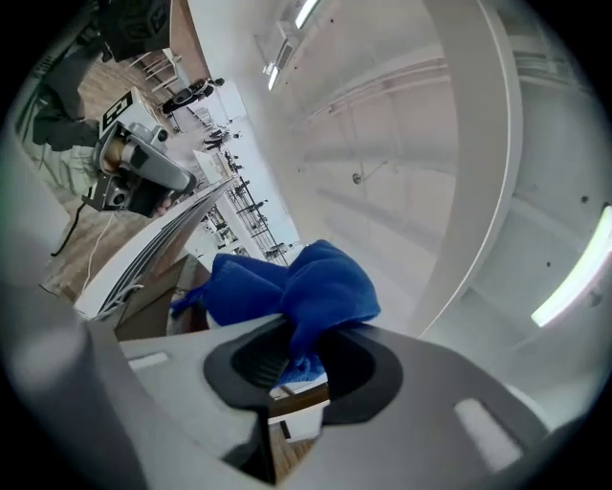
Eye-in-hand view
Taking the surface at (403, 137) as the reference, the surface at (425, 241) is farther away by 0.62 m.
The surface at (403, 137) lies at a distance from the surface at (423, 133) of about 0.35 m.
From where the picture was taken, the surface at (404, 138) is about 1.66 m away.
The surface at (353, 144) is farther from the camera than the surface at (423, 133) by 1.37 m.
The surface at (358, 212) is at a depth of 3.88 m.
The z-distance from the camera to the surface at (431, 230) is 2.08 m.
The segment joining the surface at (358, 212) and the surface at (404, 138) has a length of 2.34 m.
